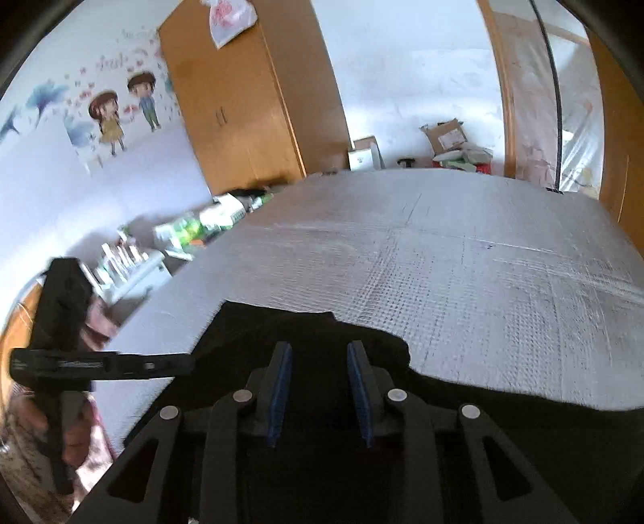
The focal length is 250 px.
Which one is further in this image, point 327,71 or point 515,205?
point 327,71

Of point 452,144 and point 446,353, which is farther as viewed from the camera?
point 452,144

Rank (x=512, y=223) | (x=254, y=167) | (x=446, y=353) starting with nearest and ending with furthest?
(x=446, y=353), (x=512, y=223), (x=254, y=167)

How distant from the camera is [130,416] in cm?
17.6

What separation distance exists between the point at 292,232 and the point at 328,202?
0.115m

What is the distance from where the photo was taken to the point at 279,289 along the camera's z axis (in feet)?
0.934

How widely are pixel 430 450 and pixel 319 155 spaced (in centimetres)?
127.9

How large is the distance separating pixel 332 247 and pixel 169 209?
1.433 m

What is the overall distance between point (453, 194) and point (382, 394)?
0.419 metres

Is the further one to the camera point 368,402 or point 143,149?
point 143,149

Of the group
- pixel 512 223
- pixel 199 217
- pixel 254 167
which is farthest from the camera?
pixel 254 167

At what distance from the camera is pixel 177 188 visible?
1.309 m

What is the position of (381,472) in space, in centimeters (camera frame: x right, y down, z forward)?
(3.7, 11.3, 11.2)

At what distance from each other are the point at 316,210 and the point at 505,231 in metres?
0.322

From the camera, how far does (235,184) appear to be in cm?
131.9

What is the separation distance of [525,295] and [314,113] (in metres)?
1.222

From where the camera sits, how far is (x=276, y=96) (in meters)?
0.832

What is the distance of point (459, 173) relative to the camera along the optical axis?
0.468m

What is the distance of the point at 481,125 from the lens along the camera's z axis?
2.909 ft

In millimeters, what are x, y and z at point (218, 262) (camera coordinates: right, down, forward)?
(-167, -32, 383)

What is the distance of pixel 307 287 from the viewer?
0.274 meters

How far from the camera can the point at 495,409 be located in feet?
0.385

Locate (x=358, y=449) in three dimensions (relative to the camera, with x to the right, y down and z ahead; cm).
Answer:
(2.4, 10.4, 12.8)
